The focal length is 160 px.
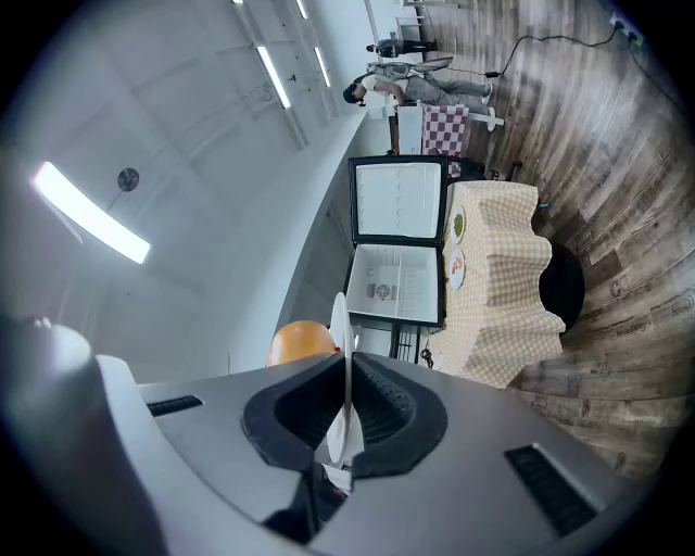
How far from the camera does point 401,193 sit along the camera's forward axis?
2.289 ft

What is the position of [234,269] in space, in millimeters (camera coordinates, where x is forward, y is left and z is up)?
(2184, 1733, 78)

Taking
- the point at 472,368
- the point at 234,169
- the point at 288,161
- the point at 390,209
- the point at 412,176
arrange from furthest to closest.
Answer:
the point at 288,161, the point at 234,169, the point at 390,209, the point at 412,176, the point at 472,368

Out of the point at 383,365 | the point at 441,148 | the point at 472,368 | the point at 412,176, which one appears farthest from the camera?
the point at 441,148

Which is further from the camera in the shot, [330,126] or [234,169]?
[330,126]

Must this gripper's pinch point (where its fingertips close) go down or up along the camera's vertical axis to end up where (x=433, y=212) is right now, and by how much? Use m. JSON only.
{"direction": "up", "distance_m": 0.344}

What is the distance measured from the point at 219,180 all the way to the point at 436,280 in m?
3.147

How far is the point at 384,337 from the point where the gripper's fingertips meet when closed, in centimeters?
337.4

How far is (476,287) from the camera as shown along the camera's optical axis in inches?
16.21

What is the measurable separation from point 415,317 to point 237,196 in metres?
3.132

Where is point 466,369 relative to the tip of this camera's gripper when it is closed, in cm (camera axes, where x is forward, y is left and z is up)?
(30.2, -37.6, -24.5)

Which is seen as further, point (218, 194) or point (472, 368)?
point (218, 194)

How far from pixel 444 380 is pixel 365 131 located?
5.525 metres

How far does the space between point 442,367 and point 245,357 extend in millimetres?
1954

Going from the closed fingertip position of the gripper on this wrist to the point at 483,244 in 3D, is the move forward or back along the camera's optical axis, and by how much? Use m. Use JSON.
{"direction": "forward", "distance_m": 0.268}

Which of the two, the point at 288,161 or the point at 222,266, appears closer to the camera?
the point at 222,266

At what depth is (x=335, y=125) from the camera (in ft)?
12.546

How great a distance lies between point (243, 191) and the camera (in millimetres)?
2419

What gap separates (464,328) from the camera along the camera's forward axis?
0.457m

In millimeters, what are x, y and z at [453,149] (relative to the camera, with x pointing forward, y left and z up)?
(1166, -985, 1188)

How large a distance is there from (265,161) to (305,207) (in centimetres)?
161.3

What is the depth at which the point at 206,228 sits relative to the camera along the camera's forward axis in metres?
1.970

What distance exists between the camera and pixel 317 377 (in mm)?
76

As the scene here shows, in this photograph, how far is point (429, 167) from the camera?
598mm

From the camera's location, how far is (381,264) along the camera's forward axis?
1035 millimetres

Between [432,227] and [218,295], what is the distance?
2.745 metres

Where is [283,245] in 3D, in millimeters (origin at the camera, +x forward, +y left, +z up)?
(2117, 878, 394)
